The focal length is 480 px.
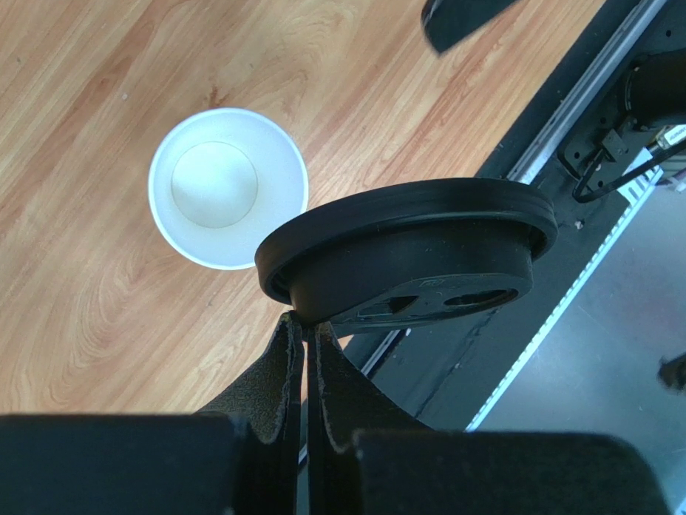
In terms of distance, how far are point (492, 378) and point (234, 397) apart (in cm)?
42.7

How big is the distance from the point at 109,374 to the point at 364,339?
0.679 feet

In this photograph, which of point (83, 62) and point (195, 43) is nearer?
point (83, 62)

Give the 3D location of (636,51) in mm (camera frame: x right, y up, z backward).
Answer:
(264, 186, -452)

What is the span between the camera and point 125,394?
35.1 centimetres

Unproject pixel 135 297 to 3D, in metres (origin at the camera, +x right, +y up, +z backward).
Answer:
(-0.152, -0.030, -0.341)

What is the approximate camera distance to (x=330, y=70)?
362 millimetres

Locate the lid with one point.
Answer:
(406, 254)

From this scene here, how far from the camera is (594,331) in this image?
0.501m

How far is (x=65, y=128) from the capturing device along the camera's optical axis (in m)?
0.305

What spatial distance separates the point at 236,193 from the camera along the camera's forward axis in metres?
0.348

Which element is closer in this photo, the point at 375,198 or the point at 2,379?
the point at 375,198

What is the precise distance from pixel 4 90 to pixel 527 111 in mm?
405

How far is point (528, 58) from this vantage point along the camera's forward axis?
1.384 ft

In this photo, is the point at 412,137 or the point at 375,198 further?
the point at 412,137

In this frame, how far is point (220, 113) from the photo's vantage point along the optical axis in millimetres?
254

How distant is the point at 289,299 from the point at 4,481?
123 mm

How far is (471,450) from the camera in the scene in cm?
3.2
